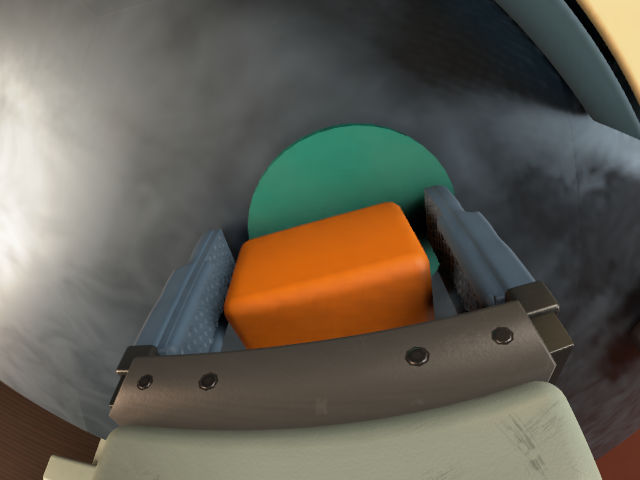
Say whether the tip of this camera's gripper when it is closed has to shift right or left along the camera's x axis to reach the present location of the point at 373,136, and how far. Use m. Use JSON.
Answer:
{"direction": "right", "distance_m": 0.019}

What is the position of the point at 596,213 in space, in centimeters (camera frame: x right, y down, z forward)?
(17.5, -1.7, 15.7)

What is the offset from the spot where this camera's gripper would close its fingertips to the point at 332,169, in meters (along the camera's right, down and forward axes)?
(0.003, -0.026, -0.018)

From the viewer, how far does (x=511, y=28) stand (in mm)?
108

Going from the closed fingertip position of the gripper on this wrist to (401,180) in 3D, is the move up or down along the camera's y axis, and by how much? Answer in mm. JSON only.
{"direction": "up", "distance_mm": 23}

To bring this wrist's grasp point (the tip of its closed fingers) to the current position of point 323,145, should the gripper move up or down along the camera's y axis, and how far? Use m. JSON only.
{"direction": "up", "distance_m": 0.035}

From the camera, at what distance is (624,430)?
483 mm

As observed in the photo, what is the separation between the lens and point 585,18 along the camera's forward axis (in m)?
0.096

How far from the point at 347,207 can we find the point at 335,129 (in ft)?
0.116

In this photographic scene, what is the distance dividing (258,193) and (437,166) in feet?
0.260

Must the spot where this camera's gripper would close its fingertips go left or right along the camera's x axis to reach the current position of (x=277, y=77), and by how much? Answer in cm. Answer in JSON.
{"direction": "left", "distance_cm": 2.0}

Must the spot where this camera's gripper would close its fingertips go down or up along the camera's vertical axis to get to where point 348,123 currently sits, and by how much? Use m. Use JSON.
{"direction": "up", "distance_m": 0.045}

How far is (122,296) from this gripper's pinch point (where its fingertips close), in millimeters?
132

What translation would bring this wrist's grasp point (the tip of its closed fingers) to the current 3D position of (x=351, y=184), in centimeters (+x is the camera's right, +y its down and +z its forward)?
(1.1, -2.1, -1.4)

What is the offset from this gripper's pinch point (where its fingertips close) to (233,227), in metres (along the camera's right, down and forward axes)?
(-0.044, -0.003, 0.001)

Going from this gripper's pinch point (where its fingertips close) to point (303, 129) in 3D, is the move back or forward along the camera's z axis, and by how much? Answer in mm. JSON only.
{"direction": "back", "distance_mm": 21}

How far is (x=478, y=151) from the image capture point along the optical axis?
138 mm

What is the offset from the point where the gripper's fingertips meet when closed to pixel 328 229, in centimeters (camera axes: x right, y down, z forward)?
(0.1, -0.1, -2.0)

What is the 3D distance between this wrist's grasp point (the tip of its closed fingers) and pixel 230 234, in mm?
46

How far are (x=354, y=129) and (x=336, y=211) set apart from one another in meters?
0.037
